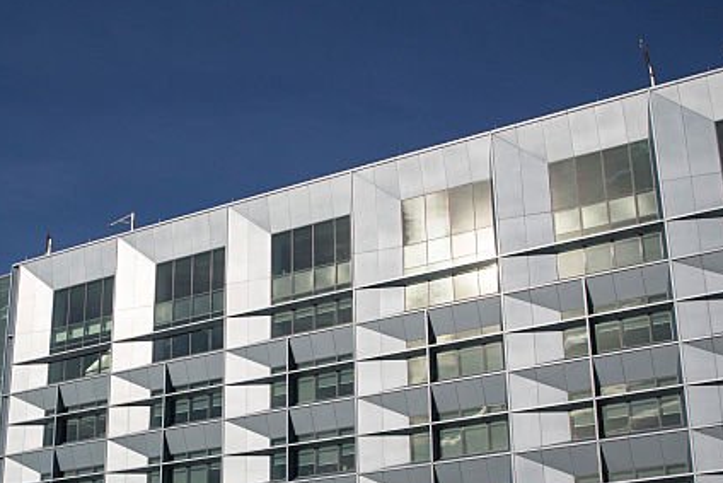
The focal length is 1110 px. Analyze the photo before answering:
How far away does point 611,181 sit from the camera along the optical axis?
168ft

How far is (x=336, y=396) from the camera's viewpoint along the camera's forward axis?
52.8 m

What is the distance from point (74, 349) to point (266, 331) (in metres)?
12.2

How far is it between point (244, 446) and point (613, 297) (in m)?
18.2

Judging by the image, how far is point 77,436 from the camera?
58129mm

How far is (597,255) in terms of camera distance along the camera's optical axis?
50.4m

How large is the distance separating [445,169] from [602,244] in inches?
333

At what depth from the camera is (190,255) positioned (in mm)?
59240

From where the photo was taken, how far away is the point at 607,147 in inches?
2047

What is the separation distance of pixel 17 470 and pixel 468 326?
26.1 metres

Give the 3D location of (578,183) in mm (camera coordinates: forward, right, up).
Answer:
(51936, 9418, 2412)

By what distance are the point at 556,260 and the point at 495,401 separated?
6.83 metres

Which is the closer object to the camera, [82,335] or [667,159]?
[667,159]

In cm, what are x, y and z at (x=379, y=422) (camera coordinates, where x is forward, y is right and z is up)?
(5124, 81, -833)

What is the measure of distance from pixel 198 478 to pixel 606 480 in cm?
1957

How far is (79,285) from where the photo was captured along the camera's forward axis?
61863 millimetres

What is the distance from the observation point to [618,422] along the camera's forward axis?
47.4 metres

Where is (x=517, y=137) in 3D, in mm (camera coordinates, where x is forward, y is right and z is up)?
(53849, 6986, 4644)

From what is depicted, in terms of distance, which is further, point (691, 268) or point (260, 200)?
point (260, 200)

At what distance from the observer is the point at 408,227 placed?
54.5 metres

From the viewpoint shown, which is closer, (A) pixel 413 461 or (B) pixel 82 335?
(A) pixel 413 461
